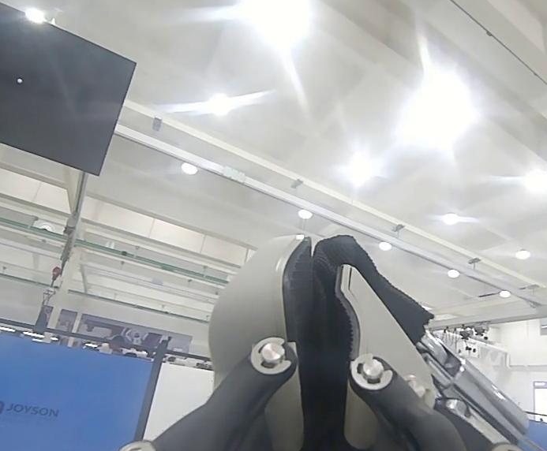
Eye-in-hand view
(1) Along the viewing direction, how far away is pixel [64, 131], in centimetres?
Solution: Somewhere near 265.8 cm.
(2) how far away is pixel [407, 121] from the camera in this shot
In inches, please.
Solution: Maybe 203.1 in.
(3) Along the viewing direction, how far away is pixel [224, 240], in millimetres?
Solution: Around 7816 mm.
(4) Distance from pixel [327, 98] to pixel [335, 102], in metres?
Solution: Looks like 0.123 m.
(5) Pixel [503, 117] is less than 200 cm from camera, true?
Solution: Nope.
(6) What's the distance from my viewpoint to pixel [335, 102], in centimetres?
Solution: About 518.6 cm.
